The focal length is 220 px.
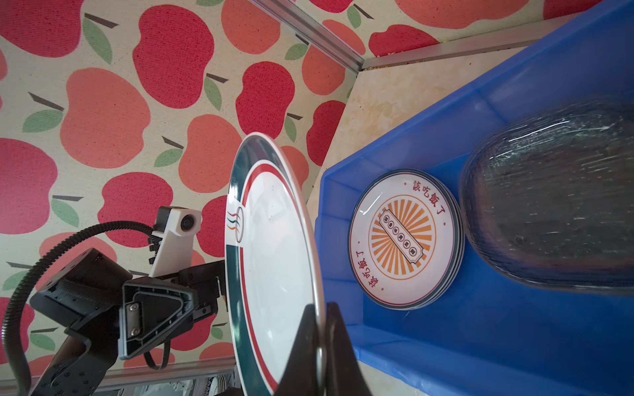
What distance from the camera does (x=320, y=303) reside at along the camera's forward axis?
82mm

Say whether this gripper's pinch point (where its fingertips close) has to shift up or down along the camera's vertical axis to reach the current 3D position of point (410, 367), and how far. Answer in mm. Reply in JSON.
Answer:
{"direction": "down", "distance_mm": 94}

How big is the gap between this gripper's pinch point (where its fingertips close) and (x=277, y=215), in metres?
0.08

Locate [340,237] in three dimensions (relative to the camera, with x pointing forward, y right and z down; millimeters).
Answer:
(383, 35, 78)

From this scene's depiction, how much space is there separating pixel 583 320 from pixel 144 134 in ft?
2.33

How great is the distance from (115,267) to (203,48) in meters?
0.43

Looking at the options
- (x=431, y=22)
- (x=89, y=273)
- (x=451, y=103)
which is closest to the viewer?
(x=451, y=103)

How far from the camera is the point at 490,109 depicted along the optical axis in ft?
0.72

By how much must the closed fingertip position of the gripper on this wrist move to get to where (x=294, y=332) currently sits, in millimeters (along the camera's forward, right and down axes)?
(41, -15, 32)

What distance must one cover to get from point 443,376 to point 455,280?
0.374ft

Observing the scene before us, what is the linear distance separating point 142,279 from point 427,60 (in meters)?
0.52

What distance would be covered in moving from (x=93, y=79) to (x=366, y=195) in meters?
0.56

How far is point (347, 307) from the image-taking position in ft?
1.16

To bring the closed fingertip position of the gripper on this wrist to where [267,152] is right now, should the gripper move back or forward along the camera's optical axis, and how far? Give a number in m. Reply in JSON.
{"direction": "forward", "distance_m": 0.045}

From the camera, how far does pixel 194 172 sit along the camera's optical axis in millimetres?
556

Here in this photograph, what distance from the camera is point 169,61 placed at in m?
0.47

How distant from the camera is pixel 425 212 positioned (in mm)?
298

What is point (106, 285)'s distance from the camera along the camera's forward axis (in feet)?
0.88

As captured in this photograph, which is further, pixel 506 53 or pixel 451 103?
pixel 506 53

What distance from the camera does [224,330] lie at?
759 mm

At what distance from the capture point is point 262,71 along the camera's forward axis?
0.55 metres

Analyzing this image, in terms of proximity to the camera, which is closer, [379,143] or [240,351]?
[240,351]

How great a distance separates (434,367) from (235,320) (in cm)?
18.1

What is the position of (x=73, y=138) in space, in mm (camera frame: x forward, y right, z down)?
(444, -496, -95)

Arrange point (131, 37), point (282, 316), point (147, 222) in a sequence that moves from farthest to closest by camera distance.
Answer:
1. point (147, 222)
2. point (131, 37)
3. point (282, 316)

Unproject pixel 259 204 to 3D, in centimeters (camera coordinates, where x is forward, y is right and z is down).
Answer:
(17.9, -4.9, 1.2)

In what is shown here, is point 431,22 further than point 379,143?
Yes
